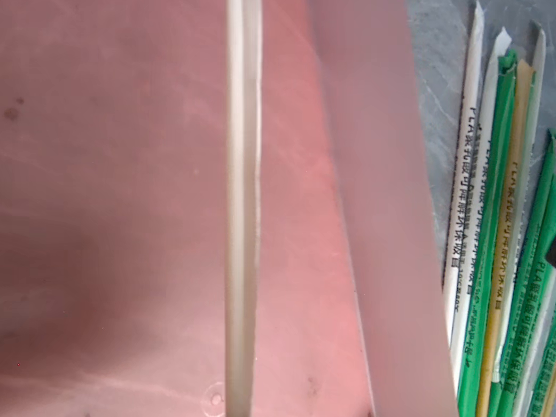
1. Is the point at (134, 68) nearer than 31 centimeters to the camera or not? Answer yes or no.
yes
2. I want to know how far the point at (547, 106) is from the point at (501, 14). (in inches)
3.1 inches
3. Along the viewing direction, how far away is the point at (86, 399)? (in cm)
11.3 centimeters
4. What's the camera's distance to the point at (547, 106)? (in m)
0.289 meters
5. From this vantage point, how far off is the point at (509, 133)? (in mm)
256 millimeters
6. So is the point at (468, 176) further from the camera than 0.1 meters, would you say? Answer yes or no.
yes
